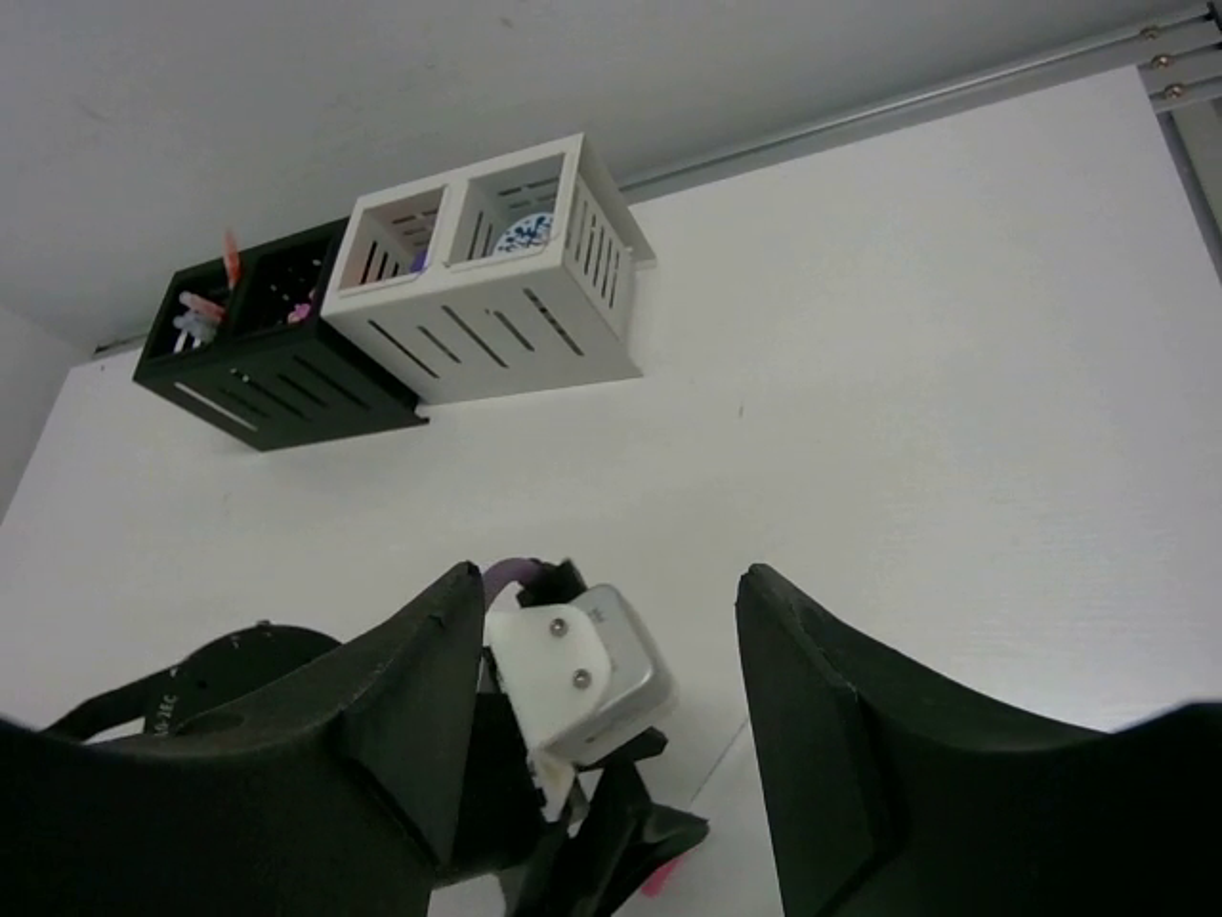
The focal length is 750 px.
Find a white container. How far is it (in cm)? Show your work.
Pixel: (485, 323)
Edge pixels: (324, 296), (649, 250)
Span in pixels = sqrt((649 - 324)^2 + (296 - 250)^2) = 328 px
Physical span ≈ 23.7 cm
Distance = focal length * physical span / span in pixels = 750 * 23.7 / 328 = 54.2 cm
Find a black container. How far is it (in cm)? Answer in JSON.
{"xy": [277, 383], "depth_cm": 56.2}
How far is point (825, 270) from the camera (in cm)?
51.5
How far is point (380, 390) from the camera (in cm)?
56.2
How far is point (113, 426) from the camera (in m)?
0.803
